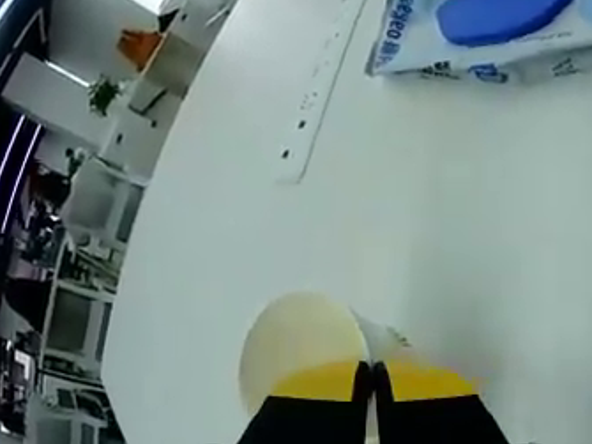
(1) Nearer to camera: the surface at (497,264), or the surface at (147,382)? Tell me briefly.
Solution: Closer: the surface at (497,264)
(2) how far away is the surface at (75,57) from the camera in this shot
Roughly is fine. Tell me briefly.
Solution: Looks like 409cm.
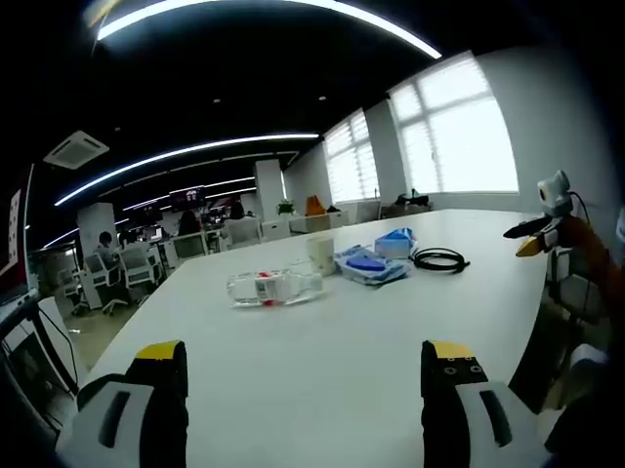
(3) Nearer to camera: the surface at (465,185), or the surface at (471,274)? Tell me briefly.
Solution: Closer: the surface at (471,274)
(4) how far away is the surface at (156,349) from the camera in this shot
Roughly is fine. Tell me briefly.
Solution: Looks like 8cm.
